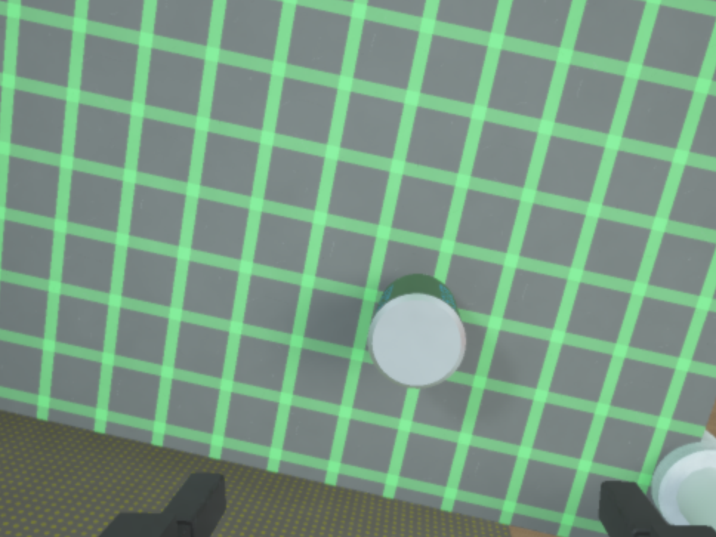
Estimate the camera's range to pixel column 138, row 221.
Approximately 533 mm.

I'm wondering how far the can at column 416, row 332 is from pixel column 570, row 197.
Approximately 200 mm.

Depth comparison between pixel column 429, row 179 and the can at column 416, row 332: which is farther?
Pixel column 429, row 179.

